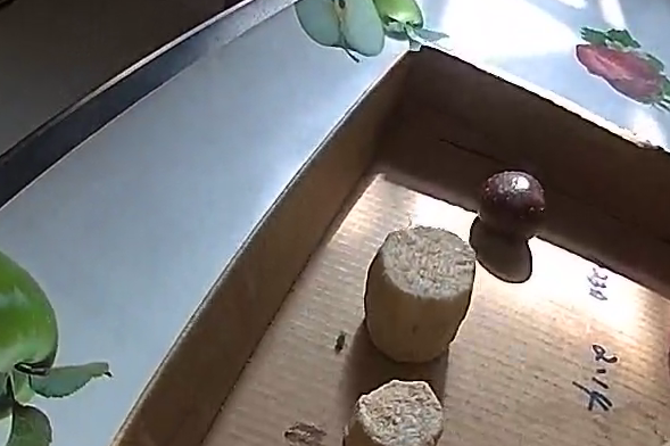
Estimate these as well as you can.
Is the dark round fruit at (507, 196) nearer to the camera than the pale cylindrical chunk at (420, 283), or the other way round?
the pale cylindrical chunk
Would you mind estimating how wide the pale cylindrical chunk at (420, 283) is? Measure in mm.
29 millimetres
